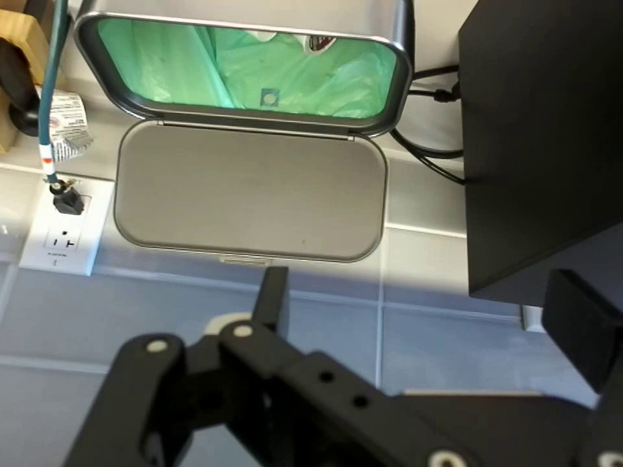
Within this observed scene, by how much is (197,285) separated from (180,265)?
0.096ft

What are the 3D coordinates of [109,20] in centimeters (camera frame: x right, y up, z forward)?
(-13.3, 14.1, 31.8)

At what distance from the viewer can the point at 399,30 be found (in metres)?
0.330

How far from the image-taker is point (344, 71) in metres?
0.349

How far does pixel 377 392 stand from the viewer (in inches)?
3.43

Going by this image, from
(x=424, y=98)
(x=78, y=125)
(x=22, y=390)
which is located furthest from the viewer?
(x=424, y=98)

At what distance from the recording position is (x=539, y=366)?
0.573 metres

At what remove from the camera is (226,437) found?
498 millimetres

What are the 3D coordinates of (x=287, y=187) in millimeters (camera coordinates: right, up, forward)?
(-21, 40, 412)

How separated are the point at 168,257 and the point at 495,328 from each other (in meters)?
0.399

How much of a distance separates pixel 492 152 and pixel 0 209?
51.1 cm

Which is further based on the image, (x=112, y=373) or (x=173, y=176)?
(x=173, y=176)

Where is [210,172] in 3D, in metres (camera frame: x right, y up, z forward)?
(-0.086, 0.053, 0.411)

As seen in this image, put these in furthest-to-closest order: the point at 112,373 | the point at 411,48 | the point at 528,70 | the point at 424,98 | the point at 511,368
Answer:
the point at 424,98 → the point at 511,368 → the point at 528,70 → the point at 411,48 → the point at 112,373

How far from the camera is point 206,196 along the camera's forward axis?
16.19 inches

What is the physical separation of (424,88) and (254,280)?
0.339m

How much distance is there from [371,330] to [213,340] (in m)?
0.450

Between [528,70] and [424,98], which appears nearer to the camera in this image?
[528,70]

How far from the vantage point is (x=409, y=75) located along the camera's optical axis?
13.98 inches

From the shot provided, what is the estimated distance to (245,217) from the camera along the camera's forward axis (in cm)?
41.1

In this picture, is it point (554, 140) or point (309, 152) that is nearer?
point (554, 140)

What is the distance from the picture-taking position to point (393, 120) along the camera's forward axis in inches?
15.54

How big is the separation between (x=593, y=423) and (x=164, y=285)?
49.4 centimetres
